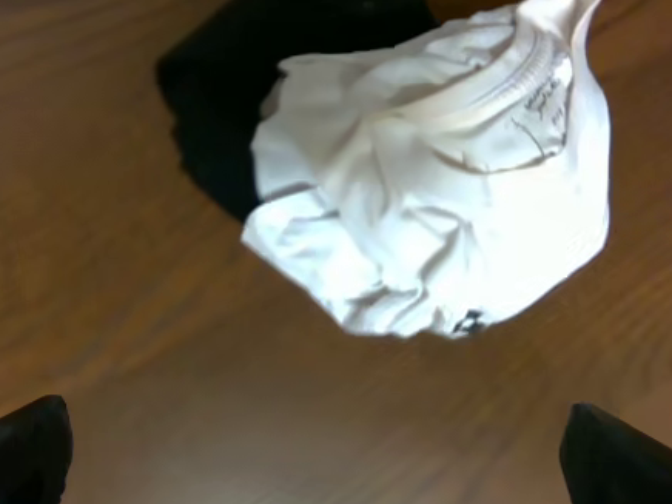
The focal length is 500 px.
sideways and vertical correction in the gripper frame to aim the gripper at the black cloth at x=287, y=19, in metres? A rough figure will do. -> It's 0.02 metres left and 0.08 metres up in the gripper's frame.
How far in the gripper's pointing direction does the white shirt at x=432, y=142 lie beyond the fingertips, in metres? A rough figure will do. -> About 0.16 metres.
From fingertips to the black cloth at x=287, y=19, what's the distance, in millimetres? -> 292 millimetres away.
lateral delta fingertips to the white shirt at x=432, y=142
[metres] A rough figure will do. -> Approximately 0.05 metres right.
